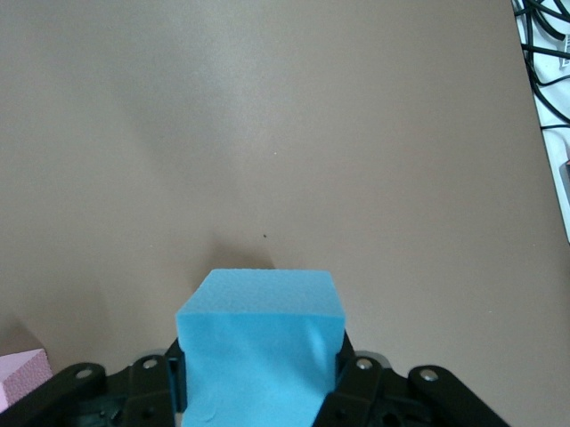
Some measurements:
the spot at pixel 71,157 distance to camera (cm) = 32
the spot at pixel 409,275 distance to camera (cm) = 38
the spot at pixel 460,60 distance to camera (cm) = 36
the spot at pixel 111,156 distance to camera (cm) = 33
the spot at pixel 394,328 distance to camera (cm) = 39
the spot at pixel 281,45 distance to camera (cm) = 34
